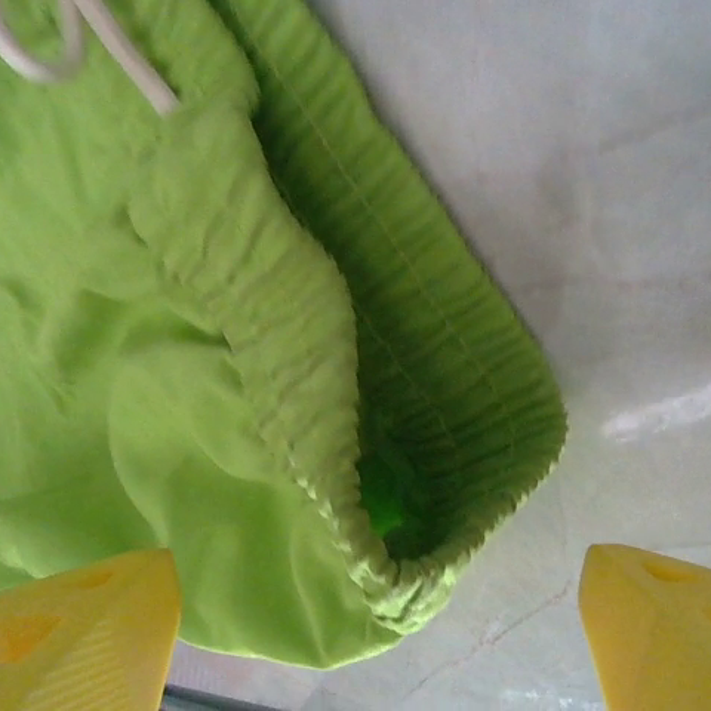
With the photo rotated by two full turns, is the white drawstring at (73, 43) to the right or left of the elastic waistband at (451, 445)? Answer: left
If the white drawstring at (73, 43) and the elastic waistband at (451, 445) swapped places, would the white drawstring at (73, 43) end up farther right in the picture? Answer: yes
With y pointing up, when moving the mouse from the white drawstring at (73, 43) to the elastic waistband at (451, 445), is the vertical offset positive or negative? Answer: negative
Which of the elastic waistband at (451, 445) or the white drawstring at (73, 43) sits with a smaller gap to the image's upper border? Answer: the white drawstring
